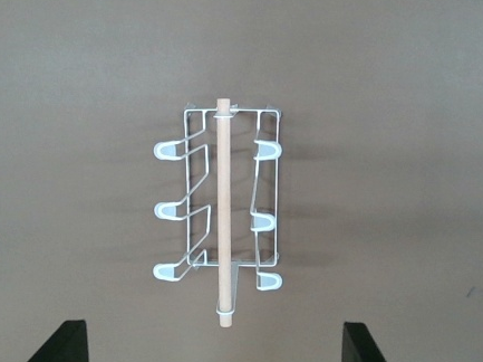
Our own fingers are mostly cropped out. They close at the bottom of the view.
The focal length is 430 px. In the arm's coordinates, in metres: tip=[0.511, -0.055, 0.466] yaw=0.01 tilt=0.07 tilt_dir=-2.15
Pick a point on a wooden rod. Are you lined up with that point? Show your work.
Wooden rod: pixel (222, 104)
Spot straight below the gripper: (247, 181)
Offset right in the image ≈ -0.018 m
Offset up in the image ≈ 0.103 m
Image right, in the arm's axes = (cos(yaw), sin(yaw)) = (cos(0.01), sin(0.01)) = (1.000, 0.010)
Image up, in the arm's axes = (-sin(yaw), cos(yaw)) = (-0.010, 1.000)
Move = offset right · image right + offset up · image up = -0.018 · (1.000, 0.010) + 0.103 · (-0.010, 1.000) = (-0.019, 0.103) m
Target = tip + move = (0.511, -0.055) + (-0.019, 0.103) = (0.492, 0.048) m
Distance to move = √((-0.019)² + 0.103²) = 0.105 m
Lined up (within 0.02 m)? 0.105 ≥ 0.02, so no
